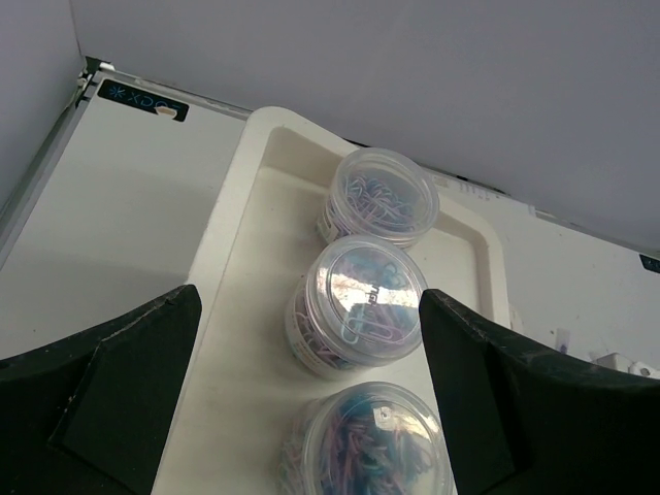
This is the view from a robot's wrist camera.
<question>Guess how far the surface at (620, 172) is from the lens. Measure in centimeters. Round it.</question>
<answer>The depth is 67 centimeters.</answer>
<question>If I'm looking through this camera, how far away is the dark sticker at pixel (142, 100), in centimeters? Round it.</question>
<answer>Maybe 54 centimeters.</answer>
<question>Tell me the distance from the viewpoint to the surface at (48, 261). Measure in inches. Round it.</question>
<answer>I'd estimate 16 inches.</answer>
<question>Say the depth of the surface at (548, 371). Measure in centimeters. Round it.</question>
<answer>Looks like 7 centimeters.</answer>
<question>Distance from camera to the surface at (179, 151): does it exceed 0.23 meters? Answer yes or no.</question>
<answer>yes</answer>
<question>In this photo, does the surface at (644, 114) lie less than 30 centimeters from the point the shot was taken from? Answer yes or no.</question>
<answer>no</answer>
